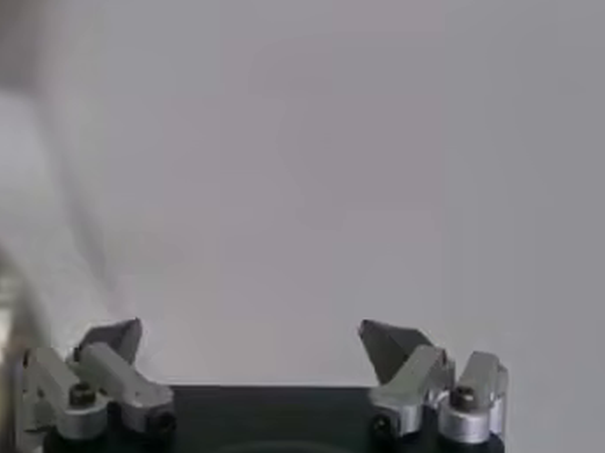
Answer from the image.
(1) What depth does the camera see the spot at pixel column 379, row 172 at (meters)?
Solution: 0.400 meters or so.
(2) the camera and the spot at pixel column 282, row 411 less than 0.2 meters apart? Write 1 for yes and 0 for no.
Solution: 1
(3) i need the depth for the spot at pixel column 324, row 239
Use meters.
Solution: Estimated at 0.434 meters.
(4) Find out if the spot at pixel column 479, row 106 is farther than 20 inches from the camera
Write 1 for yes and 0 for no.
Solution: 0
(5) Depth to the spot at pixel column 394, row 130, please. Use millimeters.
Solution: Close to 391 millimeters.
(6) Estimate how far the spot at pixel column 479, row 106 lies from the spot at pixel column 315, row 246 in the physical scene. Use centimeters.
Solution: Around 15.5 centimeters, point to point.
